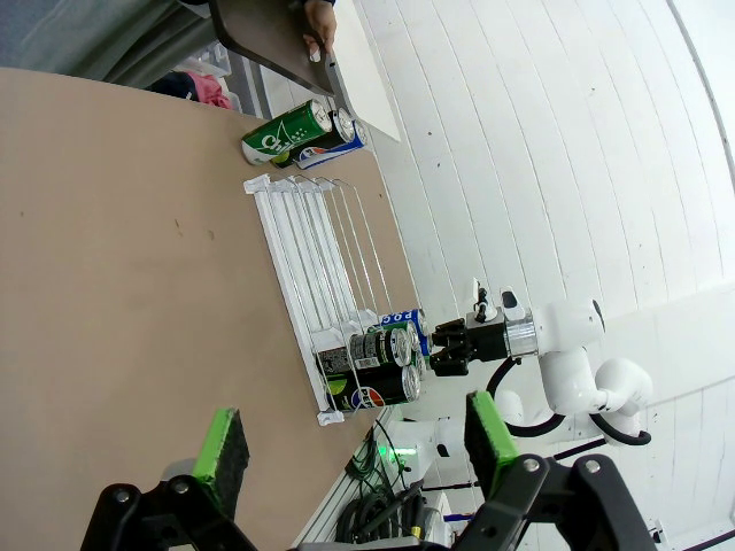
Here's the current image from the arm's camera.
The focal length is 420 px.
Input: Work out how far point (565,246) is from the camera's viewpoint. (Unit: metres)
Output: It's roughly 1.541 meters from the lens.
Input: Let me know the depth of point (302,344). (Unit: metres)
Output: Roughly 0.601 meters.
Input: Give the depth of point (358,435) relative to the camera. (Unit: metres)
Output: Around 0.708 meters.
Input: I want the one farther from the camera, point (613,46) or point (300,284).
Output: point (613,46)
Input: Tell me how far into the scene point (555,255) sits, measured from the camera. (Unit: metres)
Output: 1.563 meters or so.
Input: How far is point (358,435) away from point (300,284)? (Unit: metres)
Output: Close to 0.294 meters.
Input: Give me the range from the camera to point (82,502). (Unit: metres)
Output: 0.241 meters.
